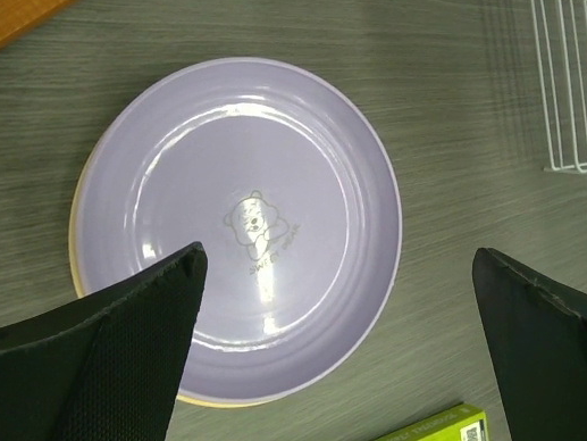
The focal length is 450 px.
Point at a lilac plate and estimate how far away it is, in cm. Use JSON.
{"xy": [240, 223], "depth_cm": 27.1}
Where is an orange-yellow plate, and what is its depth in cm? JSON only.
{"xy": [73, 252], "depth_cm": 20.6}
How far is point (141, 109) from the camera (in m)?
0.224
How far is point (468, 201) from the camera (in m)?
0.418
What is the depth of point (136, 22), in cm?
26.7
